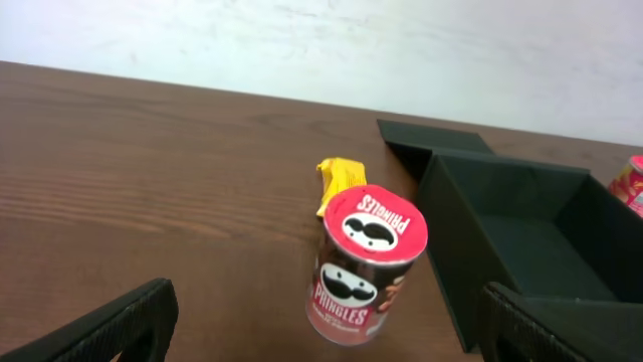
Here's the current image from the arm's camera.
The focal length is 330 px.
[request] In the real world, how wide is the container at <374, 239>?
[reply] about 0.057m
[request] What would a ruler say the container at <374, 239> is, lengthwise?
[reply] about 0.117m
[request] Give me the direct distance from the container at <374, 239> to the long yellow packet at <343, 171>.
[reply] about 0.184m
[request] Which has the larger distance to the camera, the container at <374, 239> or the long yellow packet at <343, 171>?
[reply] the long yellow packet
